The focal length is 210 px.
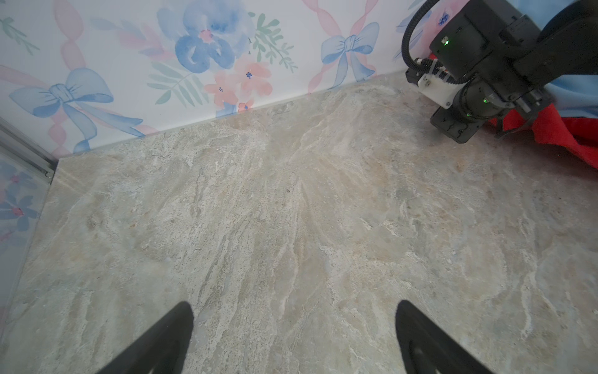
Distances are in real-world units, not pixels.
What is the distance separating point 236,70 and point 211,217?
0.950 ft

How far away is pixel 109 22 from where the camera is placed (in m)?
0.32

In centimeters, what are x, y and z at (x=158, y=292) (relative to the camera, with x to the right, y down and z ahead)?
(-18.8, 13.0, 28.9)

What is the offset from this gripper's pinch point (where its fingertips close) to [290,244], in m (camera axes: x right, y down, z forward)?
(-0.005, 0.025, 0.225)

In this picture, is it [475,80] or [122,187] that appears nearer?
[475,80]

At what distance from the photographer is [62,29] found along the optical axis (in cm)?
31.2

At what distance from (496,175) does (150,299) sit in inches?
23.21

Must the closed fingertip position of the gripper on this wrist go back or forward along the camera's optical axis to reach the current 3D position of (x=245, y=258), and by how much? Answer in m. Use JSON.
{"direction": "forward", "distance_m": 0.215}

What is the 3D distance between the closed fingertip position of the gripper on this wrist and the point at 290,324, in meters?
0.20

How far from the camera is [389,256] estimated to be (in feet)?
1.01

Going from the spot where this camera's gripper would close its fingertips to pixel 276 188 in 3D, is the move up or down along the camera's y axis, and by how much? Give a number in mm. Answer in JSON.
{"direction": "up", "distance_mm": 55}

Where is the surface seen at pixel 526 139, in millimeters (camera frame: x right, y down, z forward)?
(461, -97, 416)

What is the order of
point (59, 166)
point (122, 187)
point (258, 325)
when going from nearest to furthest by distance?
1. point (258, 325)
2. point (122, 187)
3. point (59, 166)

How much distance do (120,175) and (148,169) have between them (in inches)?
1.93

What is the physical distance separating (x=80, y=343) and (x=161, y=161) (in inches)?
10.84

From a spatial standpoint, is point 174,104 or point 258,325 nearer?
point 258,325

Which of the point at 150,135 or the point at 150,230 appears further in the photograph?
the point at 150,135

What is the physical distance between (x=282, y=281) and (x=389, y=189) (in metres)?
0.23

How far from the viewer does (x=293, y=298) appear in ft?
0.92

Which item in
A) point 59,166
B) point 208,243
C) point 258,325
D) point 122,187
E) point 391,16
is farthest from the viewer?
point 391,16

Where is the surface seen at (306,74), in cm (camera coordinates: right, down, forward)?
(2.7, -25.7, 49.3)

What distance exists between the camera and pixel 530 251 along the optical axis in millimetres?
306

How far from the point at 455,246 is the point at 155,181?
1.676 feet

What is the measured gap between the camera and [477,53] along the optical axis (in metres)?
0.26

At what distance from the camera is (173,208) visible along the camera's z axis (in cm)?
35.5

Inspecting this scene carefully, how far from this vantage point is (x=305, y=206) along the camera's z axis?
1.152 feet

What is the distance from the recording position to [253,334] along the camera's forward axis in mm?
261
